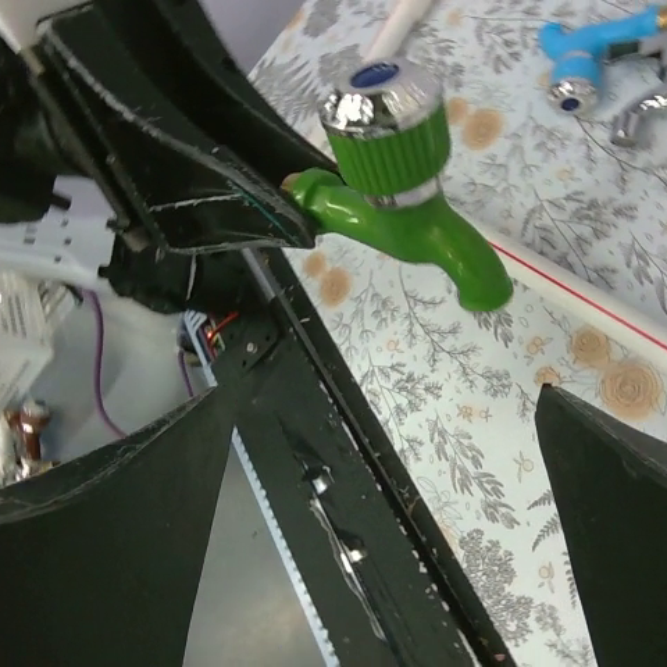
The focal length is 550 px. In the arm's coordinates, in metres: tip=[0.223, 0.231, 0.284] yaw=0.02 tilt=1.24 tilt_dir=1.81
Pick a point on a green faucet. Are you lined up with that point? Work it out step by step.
Green faucet: pixel (382, 118)
Where the gripper would land if lowered straight down: (603, 455)
Offset right in the image ≈ 0.011 m (measured parallel to the ground, though from here the point appears left of the landing spot)
Offset up in the image ≈ 0.077 m
Image right, in the arm's axes = (cos(yaw), sin(yaw)) = (cos(0.02), sin(0.02)) = (1.000, 0.020)
Image up, in the arm's axes = (-sin(yaw), cos(yaw)) = (-0.020, 1.000)
Move = offset right × image right + offset up × image up = 0.011 × (1.000, 0.020) + 0.077 × (-0.020, 1.000) = (0.009, 0.077) m
Target = tip + move = (0.223, 0.231) + (0.009, 0.077) = (0.232, 0.308) m
Length of the move = √(0.009² + 0.077²) = 0.078 m
Lined up (within 0.02 m)? 0.078 ≥ 0.02, so no
